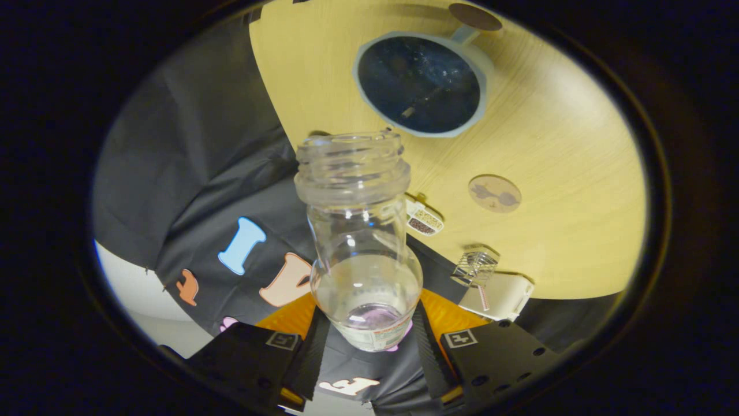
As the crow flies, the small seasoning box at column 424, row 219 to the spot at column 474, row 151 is 23.0 centimetres.
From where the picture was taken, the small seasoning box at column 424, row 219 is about 40.8 centimetres away.
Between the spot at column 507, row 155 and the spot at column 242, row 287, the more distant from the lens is the spot at column 242, row 287.
